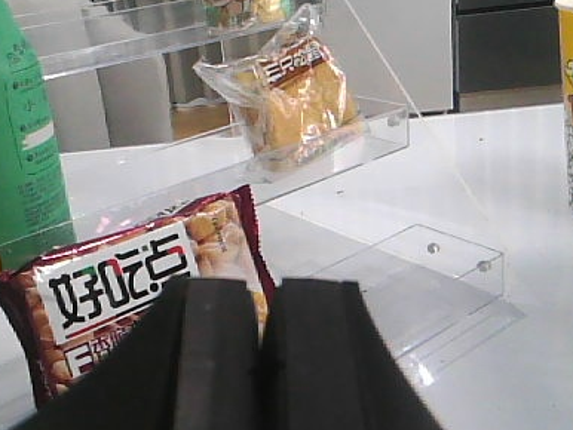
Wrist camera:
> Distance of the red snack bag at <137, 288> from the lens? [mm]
~360 mm
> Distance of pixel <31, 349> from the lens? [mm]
~339 mm
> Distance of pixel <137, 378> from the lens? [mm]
~85 mm
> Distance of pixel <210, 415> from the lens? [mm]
~82 mm
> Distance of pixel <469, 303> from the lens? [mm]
~515 mm
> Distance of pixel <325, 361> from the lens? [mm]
~92 mm
